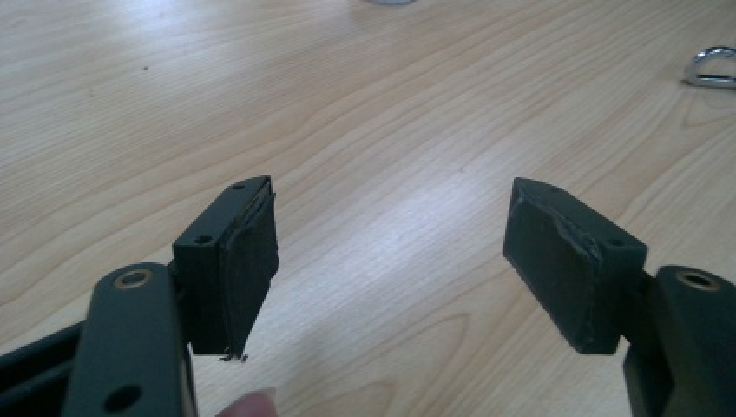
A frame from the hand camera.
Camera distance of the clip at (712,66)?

24.4 centimetres

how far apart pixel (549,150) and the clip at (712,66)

15.1 centimetres

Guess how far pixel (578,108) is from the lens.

21.6 centimetres

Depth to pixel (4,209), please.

16.2 centimetres

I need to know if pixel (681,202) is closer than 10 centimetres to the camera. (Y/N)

N

